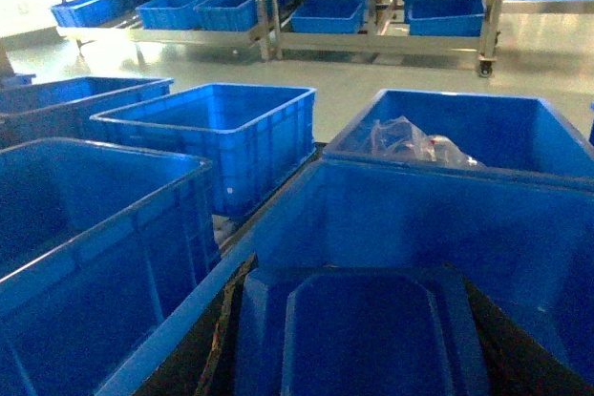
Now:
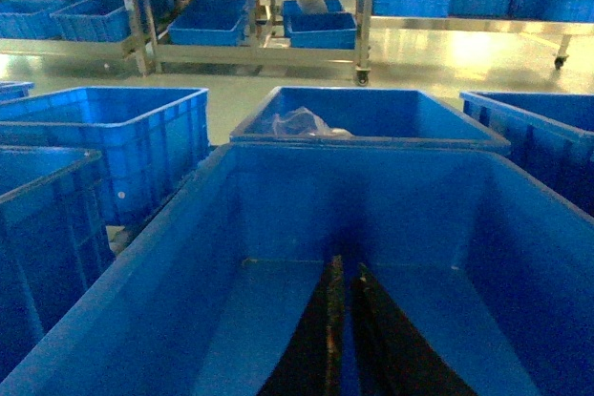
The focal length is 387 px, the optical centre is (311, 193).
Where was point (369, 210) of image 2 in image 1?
[451, 237]
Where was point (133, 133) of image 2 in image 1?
[243, 138]
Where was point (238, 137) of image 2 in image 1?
[329, 155]
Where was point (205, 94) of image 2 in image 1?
[313, 95]
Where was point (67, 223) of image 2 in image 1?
[182, 222]
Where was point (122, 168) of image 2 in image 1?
[232, 168]
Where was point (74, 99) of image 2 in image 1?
[202, 95]
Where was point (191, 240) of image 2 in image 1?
[273, 256]
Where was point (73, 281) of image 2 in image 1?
[184, 266]
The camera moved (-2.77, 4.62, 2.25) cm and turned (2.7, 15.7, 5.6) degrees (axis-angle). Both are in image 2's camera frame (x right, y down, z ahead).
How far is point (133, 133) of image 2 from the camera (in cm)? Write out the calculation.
Match in image 1: (243, 138)
Lens distortion: small
Without the rotation = (243, 138) rotated by (-2.7, -15.7, -5.6) degrees = (121, 165)
Parallax in y = 165 - 133 = 32 px
Pixels from centre = 165 - 193 = -28 px
Depth = (focal length × move down - pixels from centre × move ahead) / parallax = (387 × 4.62 - (-28) × 2.25) / 32 = (1787.94 - (-63)) / 32 = 1850.94 / 32 = 57.8 cm
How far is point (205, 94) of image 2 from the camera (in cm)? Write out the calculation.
Match in image 1: (313, 95)
Lens distortion: small
Without the rotation = (313, 95) rotated by (-2.7, -15.7, -5.6) degrees = (196, 116)
Parallax in y = 116 - 94 = 22 px
Pixels from centre = 116 - 193 = -77 px
Depth = (focal length × move down - pixels from centre × move ahead) / parallax = (387 × 4.62 - (-77) × 2.25) / 22 = (1787.94 - (-173.25)) / 22 = 1961.19 / 22 = 89.1 cm
